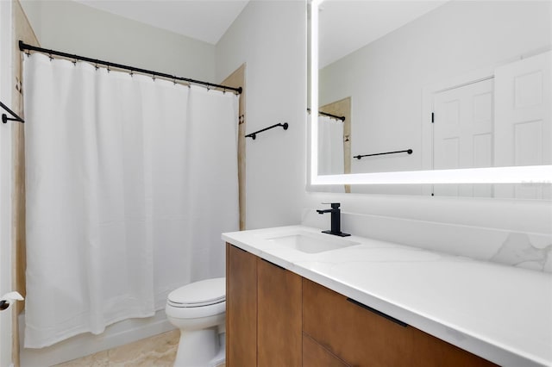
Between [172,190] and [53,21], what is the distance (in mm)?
1516

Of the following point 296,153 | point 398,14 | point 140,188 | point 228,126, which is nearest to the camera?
point 398,14

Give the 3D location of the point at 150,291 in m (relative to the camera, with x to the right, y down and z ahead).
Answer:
(-0.88, 0.76, 1.87)

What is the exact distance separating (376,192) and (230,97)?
154 centimetres

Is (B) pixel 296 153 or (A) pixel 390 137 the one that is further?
(B) pixel 296 153

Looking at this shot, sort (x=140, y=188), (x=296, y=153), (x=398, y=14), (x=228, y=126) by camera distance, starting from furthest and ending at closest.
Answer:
(x=228, y=126) → (x=140, y=188) → (x=296, y=153) → (x=398, y=14)

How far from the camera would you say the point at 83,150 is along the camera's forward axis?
5.53ft

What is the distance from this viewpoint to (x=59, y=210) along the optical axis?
1.61 metres

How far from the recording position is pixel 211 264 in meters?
2.15

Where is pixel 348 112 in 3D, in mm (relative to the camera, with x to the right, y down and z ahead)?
(358, -350, 1310)

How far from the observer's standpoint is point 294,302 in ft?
2.59

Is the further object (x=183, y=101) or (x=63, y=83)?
(x=183, y=101)

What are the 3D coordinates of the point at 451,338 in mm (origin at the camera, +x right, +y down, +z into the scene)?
(279, 246, 423)

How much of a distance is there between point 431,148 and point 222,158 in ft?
5.20

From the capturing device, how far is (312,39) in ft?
4.83

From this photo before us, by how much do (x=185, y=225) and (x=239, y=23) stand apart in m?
1.69

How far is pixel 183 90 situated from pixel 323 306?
1903 mm

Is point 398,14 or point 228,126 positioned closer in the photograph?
point 398,14

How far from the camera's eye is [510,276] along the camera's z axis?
25.6 inches

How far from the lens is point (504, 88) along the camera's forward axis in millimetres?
782

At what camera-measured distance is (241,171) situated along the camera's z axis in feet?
7.29

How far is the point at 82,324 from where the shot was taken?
1.68 meters

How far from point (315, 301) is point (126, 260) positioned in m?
1.60
